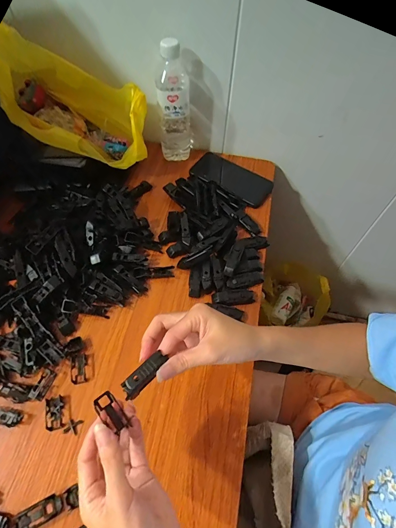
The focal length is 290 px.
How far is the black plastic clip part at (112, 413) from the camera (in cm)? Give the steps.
Endpoints: (99, 395), (123, 429)
Real span ≈ 3.9 cm
Apparent span = √((123 − 99)² + (429 − 395)²) = 42 px
Depth = focal length × real span / apparent span = 290 × 3.9 / 42 = 26.9 cm
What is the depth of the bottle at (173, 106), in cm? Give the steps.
Endpoints: (170, 37), (174, 161)
Real span ≈ 23.7 cm
Apparent span = √((174 − 170)² + (161 − 37)²) = 124 px
Depth = focal length × real span / apparent span = 290 × 23.7 / 124 = 55.4 cm
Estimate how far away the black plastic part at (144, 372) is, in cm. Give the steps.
Endpoints: (166, 355), (125, 399)
Real span ≈ 5.5 cm
Apparent span = √((166 − 125)² + (399 − 355)²) = 60 px
Depth = focal length × real span / apparent span = 290 × 5.5 / 60 = 26.6 cm
